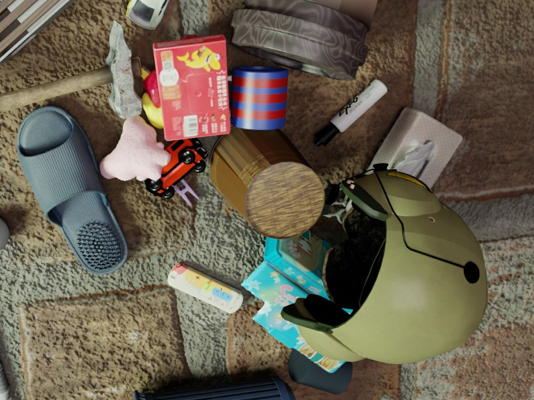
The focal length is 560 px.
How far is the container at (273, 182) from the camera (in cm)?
75.7
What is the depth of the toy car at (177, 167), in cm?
79.5
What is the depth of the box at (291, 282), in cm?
84.7
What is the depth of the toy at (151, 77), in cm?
76.0
